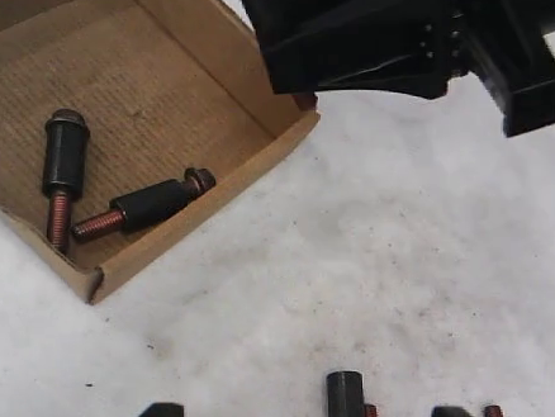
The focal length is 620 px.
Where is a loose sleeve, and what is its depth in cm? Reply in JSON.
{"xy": [345, 408], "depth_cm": 29.5}
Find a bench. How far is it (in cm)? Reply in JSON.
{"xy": [551, 273], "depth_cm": 40.3}
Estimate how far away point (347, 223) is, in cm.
36.0
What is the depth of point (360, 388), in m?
0.30
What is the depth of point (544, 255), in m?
0.41
